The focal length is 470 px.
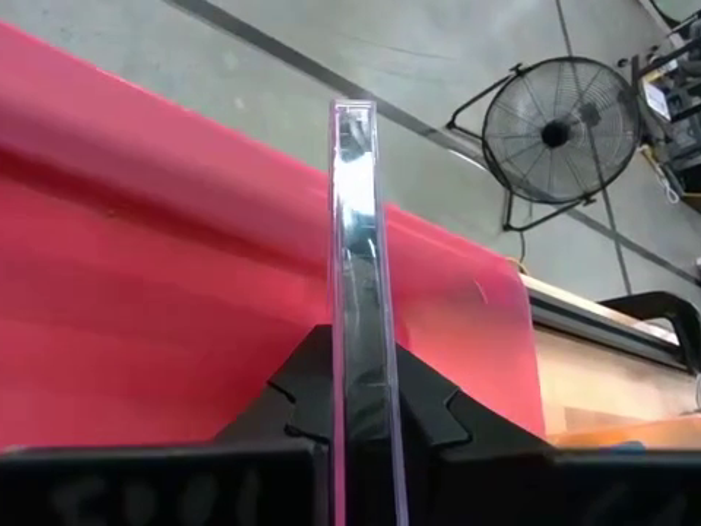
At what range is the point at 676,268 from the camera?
3325 mm

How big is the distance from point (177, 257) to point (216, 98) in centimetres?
128.8

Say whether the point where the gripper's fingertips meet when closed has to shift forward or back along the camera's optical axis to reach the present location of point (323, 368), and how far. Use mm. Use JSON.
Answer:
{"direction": "back", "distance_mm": 28}

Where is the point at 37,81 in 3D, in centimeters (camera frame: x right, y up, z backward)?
(-8.6, 5.0, -12.3)

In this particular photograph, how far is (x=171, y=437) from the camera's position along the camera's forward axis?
0.165 meters

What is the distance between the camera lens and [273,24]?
1.589 m

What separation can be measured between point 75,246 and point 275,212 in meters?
0.074

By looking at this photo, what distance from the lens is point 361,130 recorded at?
0.103 meters

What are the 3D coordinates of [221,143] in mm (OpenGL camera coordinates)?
(-45, 41, -159)

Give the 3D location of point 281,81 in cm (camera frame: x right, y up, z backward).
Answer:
(-22.8, 59.1, -152.7)

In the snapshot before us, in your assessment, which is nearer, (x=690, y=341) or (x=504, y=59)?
(x=690, y=341)

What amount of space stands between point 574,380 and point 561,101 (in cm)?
178.9

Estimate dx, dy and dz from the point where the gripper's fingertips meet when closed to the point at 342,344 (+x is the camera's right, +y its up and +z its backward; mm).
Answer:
(-2, 6, 30)

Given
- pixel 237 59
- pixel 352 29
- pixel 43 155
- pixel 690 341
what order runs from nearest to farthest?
pixel 43 155 → pixel 690 341 → pixel 237 59 → pixel 352 29

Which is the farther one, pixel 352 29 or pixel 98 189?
pixel 352 29

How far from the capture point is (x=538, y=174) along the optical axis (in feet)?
6.374

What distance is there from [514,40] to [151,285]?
3143 millimetres

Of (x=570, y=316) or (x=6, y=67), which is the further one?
(x=570, y=316)

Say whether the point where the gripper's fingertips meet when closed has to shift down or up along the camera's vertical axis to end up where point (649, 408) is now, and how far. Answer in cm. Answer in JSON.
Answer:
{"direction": "down", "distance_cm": 10.5}

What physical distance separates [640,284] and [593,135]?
4.428ft

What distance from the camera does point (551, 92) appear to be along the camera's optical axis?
1.876m

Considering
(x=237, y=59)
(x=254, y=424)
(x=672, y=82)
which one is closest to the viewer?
(x=254, y=424)

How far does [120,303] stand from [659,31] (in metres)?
6.140

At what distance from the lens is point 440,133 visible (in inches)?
79.45

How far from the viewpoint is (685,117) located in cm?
394.4

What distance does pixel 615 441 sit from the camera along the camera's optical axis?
0.347 meters

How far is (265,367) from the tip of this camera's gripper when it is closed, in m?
0.098
